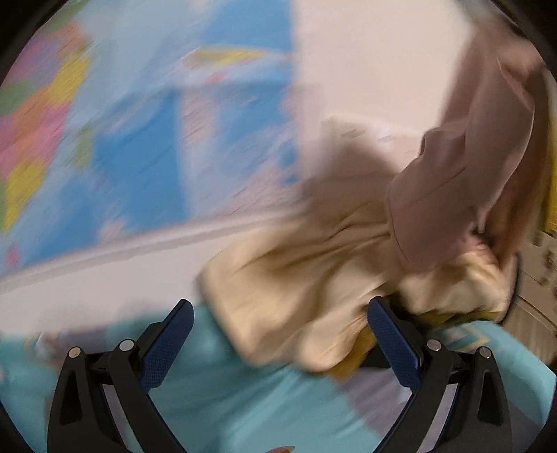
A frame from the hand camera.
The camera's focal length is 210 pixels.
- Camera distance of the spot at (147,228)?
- 8.0 in
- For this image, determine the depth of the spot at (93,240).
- 6.9 in
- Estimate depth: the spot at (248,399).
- 7.4 in
